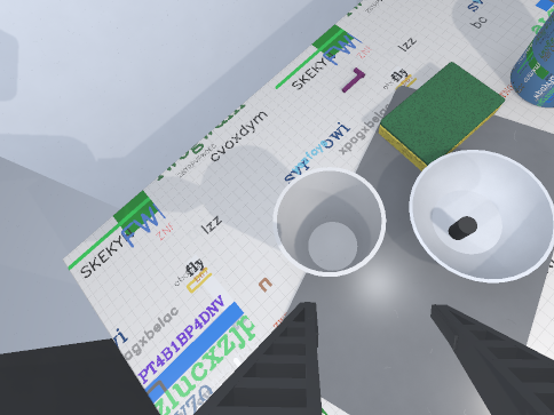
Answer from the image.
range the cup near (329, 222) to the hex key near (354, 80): 7 inches
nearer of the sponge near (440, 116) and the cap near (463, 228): the cap
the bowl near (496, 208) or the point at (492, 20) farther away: the point at (492, 20)
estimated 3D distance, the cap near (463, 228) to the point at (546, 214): 3 inches
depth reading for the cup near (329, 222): 13 inches
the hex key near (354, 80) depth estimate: 15 inches
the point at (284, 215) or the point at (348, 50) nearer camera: the point at (284, 215)
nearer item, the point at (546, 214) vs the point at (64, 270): the point at (546, 214)
